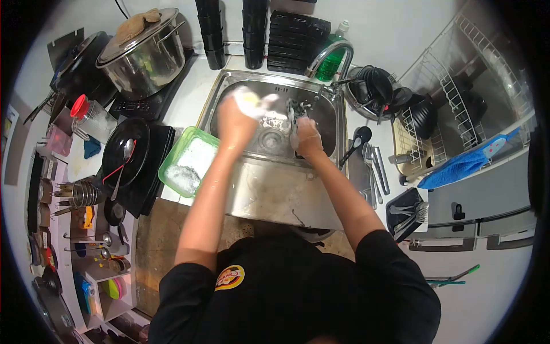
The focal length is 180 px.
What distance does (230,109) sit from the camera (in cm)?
28.0

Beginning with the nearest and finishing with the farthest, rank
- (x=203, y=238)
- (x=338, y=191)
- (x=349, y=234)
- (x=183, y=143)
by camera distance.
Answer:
(x=203, y=238)
(x=349, y=234)
(x=338, y=191)
(x=183, y=143)

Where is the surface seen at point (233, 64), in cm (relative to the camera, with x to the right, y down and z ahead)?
(-15.3, -41.4, 57.5)

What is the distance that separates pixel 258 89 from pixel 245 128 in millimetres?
617

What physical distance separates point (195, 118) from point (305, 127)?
1.104 ft

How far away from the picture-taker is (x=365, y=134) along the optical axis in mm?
496

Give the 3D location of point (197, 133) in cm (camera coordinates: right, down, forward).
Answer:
(-20.9, -10.8, 44.9)

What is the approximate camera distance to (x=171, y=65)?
1.462ft

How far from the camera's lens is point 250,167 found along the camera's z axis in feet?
1.54

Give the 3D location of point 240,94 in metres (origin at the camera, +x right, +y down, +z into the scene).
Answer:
(-0.055, -0.133, 0.276)

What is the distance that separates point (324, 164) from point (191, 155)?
0.35 m

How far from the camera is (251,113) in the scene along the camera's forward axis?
28.7 centimetres

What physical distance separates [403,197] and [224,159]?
57.7 centimetres

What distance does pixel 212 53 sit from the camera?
0.49m

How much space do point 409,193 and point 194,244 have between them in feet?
2.17

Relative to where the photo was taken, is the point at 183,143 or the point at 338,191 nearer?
the point at 338,191

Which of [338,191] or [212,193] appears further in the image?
[338,191]

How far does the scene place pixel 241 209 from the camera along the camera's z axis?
44.3cm

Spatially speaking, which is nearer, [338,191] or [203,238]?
[203,238]

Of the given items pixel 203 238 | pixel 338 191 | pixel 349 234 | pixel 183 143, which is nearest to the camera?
pixel 203 238

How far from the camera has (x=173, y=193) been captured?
1.409 ft

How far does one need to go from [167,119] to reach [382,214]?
2.492 feet

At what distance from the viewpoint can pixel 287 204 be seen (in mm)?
454
